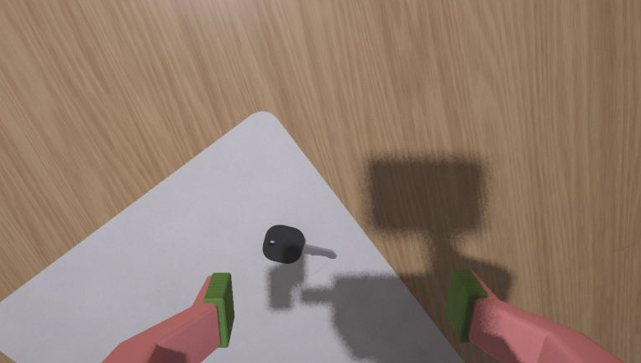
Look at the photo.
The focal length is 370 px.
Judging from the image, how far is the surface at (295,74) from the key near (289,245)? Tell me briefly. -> Best guess: 10.7cm.
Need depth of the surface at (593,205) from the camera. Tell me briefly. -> Roughly 24.6cm from the viewpoint.
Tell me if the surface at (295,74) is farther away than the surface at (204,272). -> no
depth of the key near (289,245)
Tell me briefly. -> Estimated at 23.8cm.
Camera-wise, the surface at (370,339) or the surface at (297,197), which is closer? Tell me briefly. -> The closer one is the surface at (297,197).
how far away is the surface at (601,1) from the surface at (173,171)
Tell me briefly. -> Somewhere around 25.3cm.
